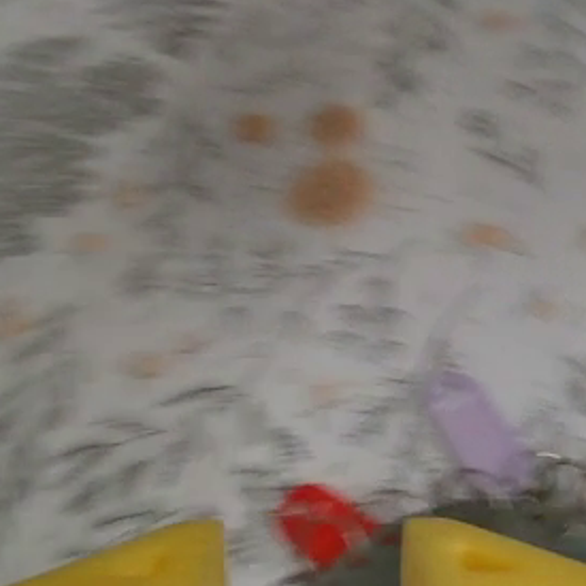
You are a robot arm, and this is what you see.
Judging by the image, how wide do you think the red tag at (318, 518) is? Measure in m.
Answer: approximately 0.026 meters
length the lilac plastic tag at (489, 448) please
Measure in m.
Answer: approximately 0.045 meters
Please tell me the depth of the lilac plastic tag at (489, 448) as seen from the camera. Measure in m.
Answer: approximately 0.279 meters
Could you estimate how far the red tag at (318, 518) is from the camera? Measure in m.
Answer: approximately 0.269 meters
How wide is the lilac plastic tag at (489, 448) from the gripper's point of view? Measure in m.
Answer: approximately 0.020 meters
Determine the distance from the red tag at (318, 518) to the lilac plastic tag at (489, 448). Measure in m.
Answer: approximately 0.062 meters
